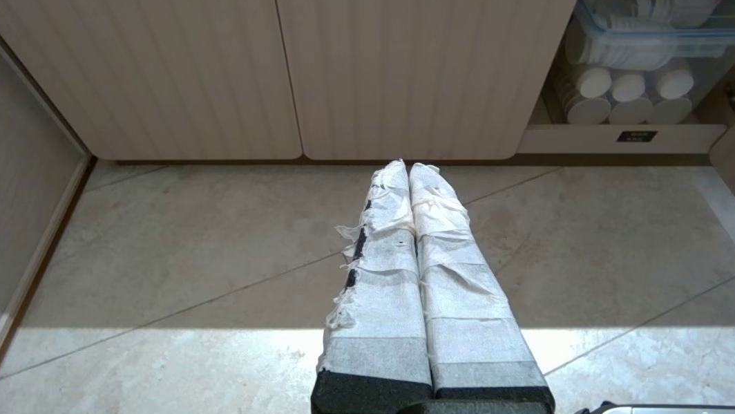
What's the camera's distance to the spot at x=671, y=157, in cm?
98.1 cm or so.
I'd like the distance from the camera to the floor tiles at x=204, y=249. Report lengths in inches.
33.9 in.
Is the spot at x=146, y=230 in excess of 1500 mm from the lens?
No.
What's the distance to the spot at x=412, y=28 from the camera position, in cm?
About 67.0 cm from the camera.
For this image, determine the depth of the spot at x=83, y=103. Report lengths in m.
0.798 m or so.
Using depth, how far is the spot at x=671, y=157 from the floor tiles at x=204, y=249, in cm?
Close to 101.2 cm.
